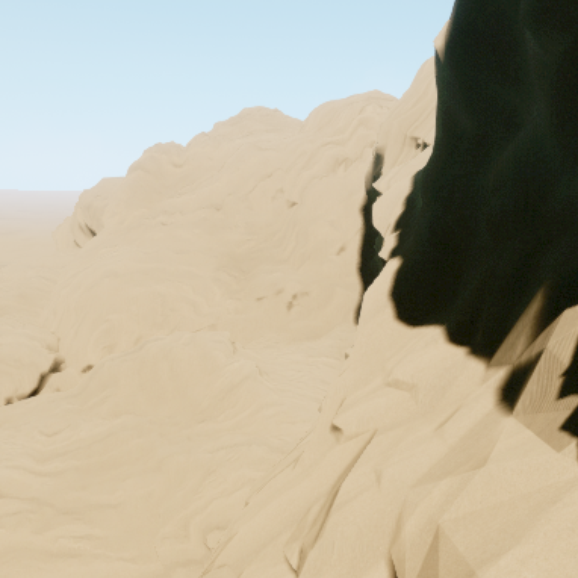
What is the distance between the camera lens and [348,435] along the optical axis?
8064 mm

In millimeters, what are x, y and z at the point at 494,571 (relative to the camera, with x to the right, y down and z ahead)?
(1714, 2361, 3772)

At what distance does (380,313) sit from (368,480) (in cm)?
387

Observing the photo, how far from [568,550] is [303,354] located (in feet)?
77.6

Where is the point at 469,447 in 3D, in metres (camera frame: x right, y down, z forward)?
(2.13, 1.88, 5.52)

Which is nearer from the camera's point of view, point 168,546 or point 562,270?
point 562,270

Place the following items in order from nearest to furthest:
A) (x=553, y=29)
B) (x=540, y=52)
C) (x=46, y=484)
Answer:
(x=553, y=29) → (x=540, y=52) → (x=46, y=484)

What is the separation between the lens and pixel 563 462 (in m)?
4.26

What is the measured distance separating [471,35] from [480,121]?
144cm

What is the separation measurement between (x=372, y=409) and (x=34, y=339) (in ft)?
92.4

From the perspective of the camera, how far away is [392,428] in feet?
24.3

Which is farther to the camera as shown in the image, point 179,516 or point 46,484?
point 46,484

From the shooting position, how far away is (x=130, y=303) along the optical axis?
30287mm

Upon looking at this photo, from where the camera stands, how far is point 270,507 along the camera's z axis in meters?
8.36

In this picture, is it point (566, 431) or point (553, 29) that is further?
point (553, 29)

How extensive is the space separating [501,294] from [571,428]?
2.90 metres

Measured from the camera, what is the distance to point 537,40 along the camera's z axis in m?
5.52

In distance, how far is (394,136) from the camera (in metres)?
23.1

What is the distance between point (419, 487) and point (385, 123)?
853 inches

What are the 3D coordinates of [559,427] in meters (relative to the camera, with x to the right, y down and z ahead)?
(2.61, 1.35, 4.55)

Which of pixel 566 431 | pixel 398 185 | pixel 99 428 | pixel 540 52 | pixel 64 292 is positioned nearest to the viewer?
pixel 566 431

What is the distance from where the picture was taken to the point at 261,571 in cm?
722

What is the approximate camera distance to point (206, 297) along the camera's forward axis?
31704 millimetres
